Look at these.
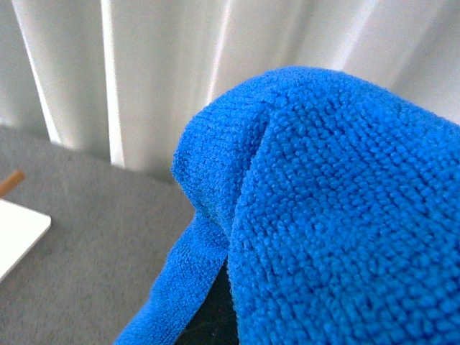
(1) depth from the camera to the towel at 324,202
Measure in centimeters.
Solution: about 6.0 centimetres
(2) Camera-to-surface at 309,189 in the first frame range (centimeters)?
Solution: about 6.2 centimetres
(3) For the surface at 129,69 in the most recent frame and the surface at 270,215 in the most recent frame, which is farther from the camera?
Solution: the surface at 129,69 in the most recent frame
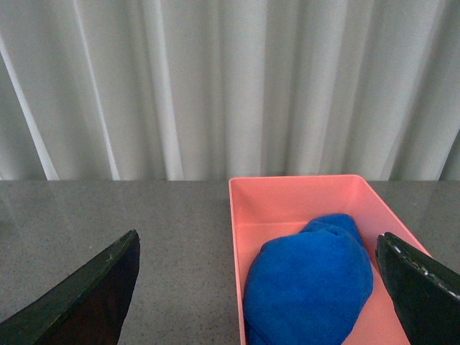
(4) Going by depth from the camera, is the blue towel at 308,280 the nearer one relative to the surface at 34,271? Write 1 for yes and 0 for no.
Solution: 1
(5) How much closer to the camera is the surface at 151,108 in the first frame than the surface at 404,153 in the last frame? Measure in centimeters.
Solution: 21.2 centimetres
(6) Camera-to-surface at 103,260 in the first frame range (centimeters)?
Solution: about 46.1 centimetres
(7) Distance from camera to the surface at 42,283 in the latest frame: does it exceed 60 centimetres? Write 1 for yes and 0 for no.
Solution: 0
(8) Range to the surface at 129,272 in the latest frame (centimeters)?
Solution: about 9.2 centimetres
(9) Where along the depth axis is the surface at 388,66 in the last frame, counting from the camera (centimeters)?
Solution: about 56.5 centimetres
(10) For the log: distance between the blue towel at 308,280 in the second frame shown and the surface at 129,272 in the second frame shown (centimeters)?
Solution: about 30.1 centimetres
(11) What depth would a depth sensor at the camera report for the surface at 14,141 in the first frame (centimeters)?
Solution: about 60.7 centimetres
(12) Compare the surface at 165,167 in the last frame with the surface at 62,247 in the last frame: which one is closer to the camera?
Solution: the surface at 62,247 in the last frame
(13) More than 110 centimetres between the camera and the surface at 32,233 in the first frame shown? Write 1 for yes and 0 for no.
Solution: 0
